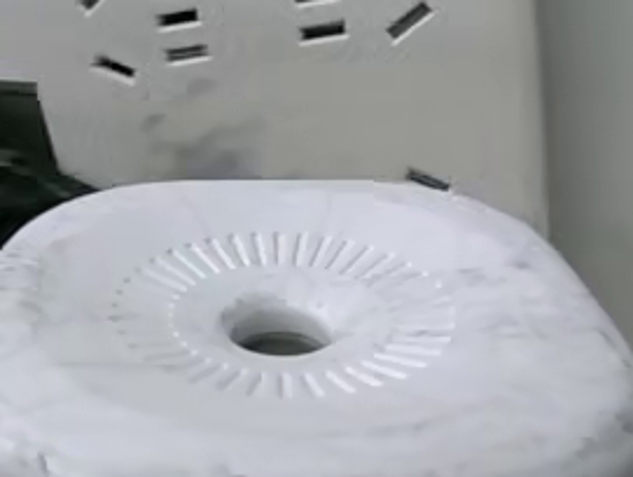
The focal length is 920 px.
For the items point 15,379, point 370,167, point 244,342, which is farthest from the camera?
point 370,167

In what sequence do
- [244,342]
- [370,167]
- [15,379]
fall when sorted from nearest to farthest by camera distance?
[15,379] → [244,342] → [370,167]

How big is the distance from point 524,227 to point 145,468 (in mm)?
55

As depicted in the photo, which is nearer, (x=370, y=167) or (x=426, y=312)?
(x=426, y=312)

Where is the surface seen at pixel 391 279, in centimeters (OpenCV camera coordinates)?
(0.7, 0.4, 9.0)

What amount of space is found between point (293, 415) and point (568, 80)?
13.5cm

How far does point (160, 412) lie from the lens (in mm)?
64

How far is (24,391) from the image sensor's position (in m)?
0.07

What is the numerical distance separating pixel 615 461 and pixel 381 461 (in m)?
0.02

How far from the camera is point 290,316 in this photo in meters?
0.09

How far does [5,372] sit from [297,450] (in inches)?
0.92

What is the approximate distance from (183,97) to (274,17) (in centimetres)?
4.2

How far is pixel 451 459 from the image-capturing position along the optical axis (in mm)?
62

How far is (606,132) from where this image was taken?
18.3 centimetres

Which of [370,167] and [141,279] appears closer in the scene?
[141,279]

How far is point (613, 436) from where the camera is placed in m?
0.07

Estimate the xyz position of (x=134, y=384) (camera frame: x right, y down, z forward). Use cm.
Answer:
(-1.4, 1.1, 6.7)

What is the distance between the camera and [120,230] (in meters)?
0.10

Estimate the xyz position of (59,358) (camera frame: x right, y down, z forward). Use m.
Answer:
(-0.020, 0.010, 0.069)

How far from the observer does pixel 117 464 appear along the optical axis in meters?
0.06

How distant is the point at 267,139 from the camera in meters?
0.20

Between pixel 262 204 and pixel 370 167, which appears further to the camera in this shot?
pixel 370 167
